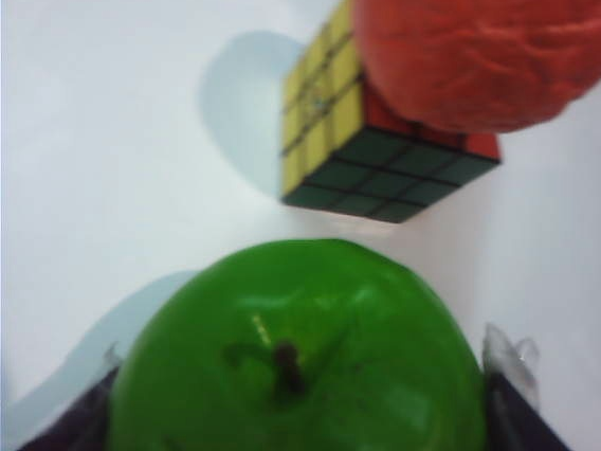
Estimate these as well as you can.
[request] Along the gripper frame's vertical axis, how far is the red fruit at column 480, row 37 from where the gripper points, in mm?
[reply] Up: 60 mm.
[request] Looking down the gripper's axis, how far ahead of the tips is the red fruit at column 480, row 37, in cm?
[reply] 3.8 cm.
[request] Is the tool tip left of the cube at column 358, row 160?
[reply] Yes.
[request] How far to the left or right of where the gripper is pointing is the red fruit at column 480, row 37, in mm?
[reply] Right: 36 mm.
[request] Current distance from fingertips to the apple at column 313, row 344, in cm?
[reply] 1.3 cm.
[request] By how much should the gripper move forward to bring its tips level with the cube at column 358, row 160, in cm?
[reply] 7.3 cm.
